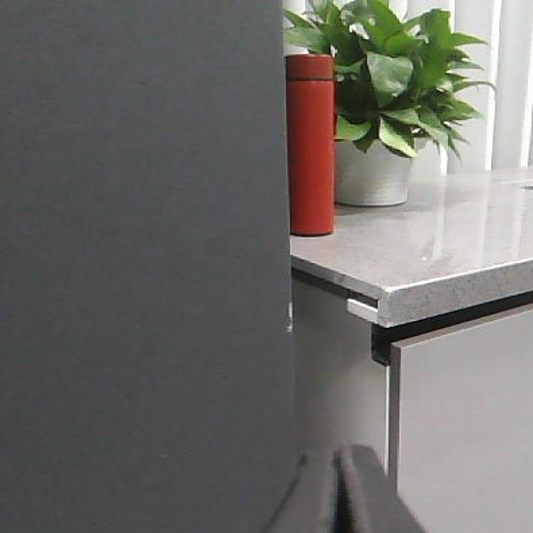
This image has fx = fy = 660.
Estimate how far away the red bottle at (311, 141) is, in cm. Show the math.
True span ~ 23.8 cm
Endpoints: (311, 54), (311, 235)
Span in the image = 235 - 54 = 181 px
Distance = focal length * true span / span in the image = 660 * 23.8 / 181 = 86.8 cm
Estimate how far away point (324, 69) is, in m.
0.86
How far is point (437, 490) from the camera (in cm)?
82.2
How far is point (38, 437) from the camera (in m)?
0.42
